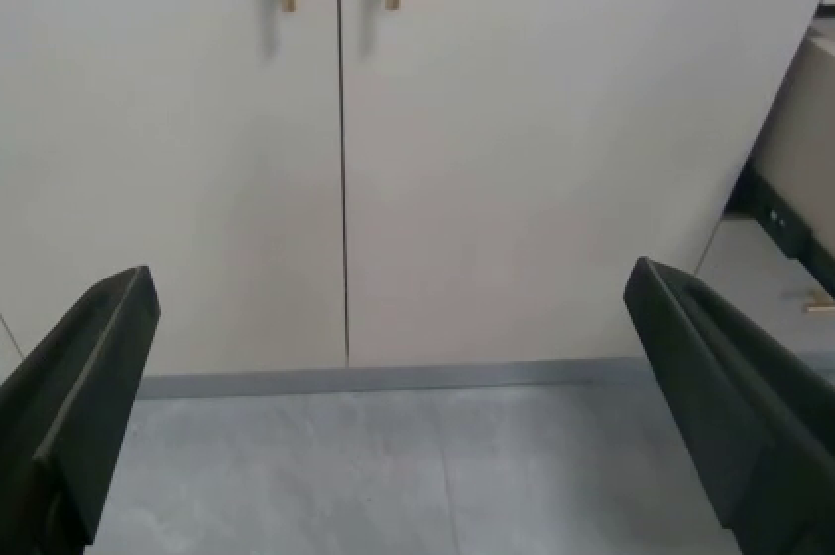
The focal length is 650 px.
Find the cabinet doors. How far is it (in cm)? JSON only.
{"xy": [350, 147], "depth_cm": 63.5}
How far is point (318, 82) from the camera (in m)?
0.584
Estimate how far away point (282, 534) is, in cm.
83.7
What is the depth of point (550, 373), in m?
0.988
